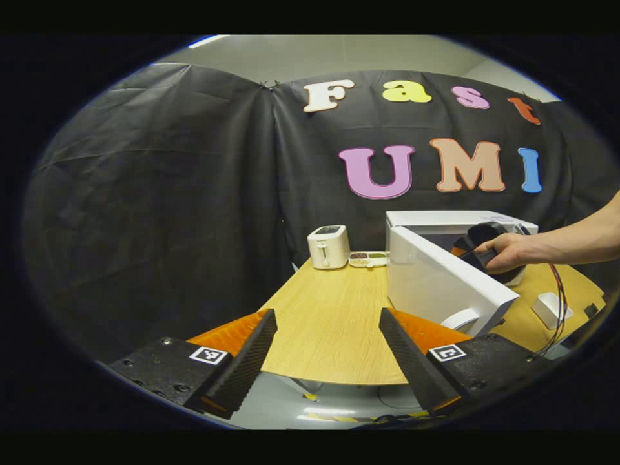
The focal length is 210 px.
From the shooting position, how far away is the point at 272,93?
0.84 meters

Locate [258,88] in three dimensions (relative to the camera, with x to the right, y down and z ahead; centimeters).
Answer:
(-27.6, -81.8, 77.4)

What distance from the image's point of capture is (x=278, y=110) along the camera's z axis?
2.766 feet

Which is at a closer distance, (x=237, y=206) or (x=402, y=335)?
(x=402, y=335)

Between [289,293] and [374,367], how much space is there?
395 millimetres

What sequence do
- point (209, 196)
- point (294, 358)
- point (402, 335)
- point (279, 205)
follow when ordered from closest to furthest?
1. point (402, 335)
2. point (294, 358)
3. point (209, 196)
4. point (279, 205)

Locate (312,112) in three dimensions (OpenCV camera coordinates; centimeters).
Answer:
(-0.1, -62.7, 80.3)

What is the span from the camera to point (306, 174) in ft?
2.92

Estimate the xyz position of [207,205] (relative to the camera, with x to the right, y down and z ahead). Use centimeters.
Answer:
(-36.6, -10.9, 66.8)

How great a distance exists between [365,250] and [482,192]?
0.62 m

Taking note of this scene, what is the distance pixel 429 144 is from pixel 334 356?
3.048 ft

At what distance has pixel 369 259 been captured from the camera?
0.78 meters

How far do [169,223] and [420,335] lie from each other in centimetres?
69.1

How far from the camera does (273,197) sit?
95.7 cm

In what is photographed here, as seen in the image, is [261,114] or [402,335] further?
[261,114]

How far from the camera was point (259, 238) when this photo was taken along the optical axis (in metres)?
0.89

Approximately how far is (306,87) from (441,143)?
697mm

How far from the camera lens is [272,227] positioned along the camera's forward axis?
3.159ft

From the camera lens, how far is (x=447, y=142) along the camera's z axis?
666 millimetres

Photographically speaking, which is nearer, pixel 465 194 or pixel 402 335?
pixel 402 335

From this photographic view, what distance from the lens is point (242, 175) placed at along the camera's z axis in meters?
0.79

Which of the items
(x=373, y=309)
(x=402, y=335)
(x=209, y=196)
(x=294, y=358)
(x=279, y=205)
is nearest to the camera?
(x=402, y=335)

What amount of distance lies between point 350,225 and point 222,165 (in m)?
0.61
